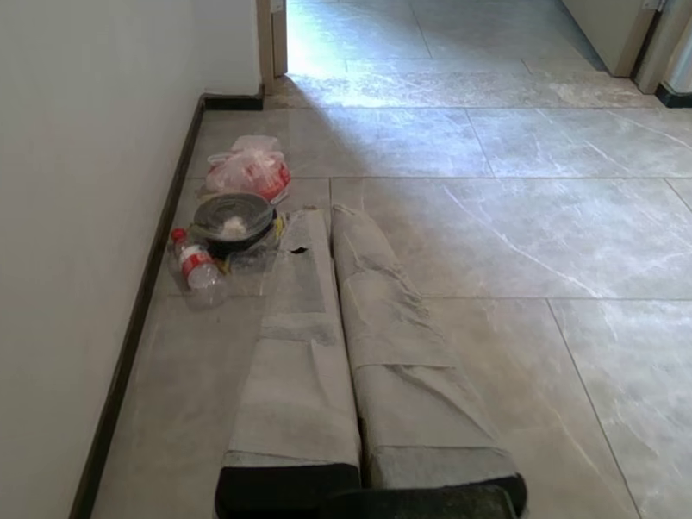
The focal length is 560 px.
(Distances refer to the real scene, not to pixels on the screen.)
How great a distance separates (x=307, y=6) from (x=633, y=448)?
2.12m

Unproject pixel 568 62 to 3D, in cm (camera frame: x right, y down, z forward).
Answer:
(74.4, -66.9, 200.1)

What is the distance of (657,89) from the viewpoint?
180.8 centimetres

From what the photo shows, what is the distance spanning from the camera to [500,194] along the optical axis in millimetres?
1394

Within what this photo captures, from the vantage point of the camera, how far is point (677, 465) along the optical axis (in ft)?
2.92

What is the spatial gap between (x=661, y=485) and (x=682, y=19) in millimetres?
1368

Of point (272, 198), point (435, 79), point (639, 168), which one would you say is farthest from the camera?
point (435, 79)

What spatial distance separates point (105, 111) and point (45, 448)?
0.51 metres

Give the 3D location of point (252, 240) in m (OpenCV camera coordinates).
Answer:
(-0.188, -0.037, 1.110)

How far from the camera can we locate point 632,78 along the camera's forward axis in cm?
190.8

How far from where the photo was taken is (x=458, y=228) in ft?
4.23

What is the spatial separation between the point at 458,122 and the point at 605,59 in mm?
678

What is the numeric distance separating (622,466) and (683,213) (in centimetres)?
72.6

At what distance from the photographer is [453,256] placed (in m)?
1.21

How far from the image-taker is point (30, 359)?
0.61 metres

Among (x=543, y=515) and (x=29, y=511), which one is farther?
(x=543, y=515)

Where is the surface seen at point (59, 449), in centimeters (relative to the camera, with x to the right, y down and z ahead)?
(-37.2, 24.7, 69.3)

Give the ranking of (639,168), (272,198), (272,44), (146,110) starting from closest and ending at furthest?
(146,110) → (272,198) → (639,168) → (272,44)

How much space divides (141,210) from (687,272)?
1094 mm

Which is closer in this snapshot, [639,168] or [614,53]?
[639,168]

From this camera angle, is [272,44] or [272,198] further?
[272,44]

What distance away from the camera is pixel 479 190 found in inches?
55.23

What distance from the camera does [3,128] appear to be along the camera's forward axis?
0.55 meters
